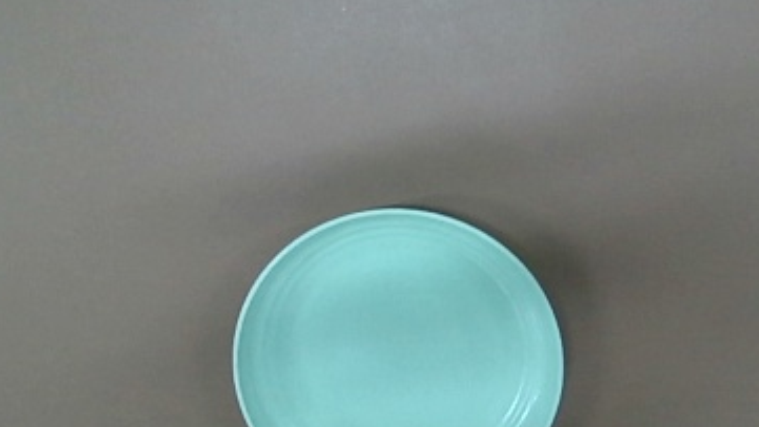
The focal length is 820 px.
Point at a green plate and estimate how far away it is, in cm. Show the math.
Position in the image: (398, 354)
Edges: (234, 362), (562, 362)
Apparent span = 562 - 234 = 328 px
Real span ≈ 19.5 cm
Distance from the camera = focal length · real span / apparent span = 820 · 19.5 / 328 = 48.8 cm
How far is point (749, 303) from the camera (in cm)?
49.5
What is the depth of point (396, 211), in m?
0.471
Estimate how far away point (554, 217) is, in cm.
48.9
